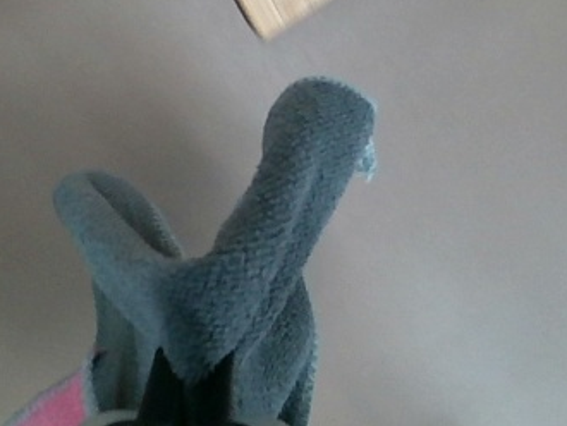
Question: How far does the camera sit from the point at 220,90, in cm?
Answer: 48.1 centimetres

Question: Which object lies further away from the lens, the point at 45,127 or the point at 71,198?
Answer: the point at 45,127

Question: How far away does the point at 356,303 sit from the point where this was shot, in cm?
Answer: 64.9 centimetres

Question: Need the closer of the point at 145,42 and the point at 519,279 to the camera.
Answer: the point at 145,42

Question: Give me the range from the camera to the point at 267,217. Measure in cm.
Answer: 15.6 centimetres

